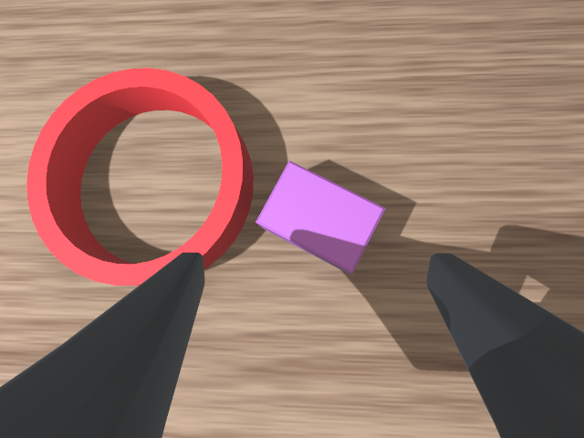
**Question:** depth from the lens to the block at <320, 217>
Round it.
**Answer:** ~15 cm

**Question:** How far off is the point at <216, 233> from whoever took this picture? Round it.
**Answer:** ~16 cm

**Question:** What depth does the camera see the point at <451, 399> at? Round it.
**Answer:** ~16 cm

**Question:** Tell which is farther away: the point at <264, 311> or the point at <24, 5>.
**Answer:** the point at <24, 5>

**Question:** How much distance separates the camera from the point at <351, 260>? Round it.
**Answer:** ~15 cm

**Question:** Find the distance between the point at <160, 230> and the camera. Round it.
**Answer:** ~18 cm

